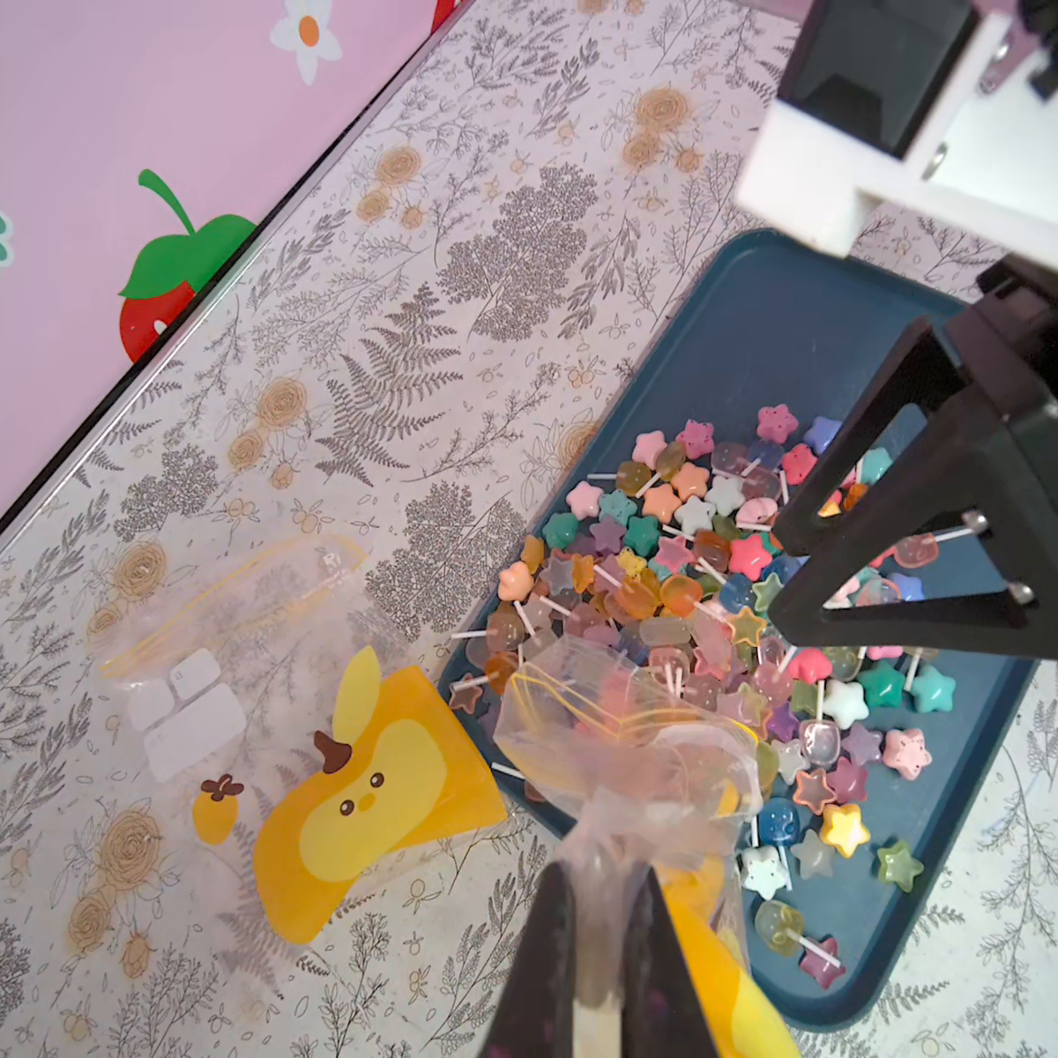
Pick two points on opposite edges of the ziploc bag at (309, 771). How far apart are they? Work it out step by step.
Real span ~ 22.8 cm
Edges: (199, 580), (376, 888)
Span in the image = sqrt((376 - 199)**2 + (888 - 580)**2) = 355 px
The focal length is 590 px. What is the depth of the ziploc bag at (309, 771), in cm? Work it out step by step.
Distance = focal length * real span / span in the image = 590 * 22.8 / 355 = 37.9 cm
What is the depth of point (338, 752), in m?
0.33
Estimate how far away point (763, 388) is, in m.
0.38
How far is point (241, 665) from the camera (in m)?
0.39
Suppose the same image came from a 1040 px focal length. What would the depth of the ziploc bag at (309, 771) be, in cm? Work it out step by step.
Distance = focal length * real span / span in the image = 1040 * 22.8 / 355 = 66.8 cm
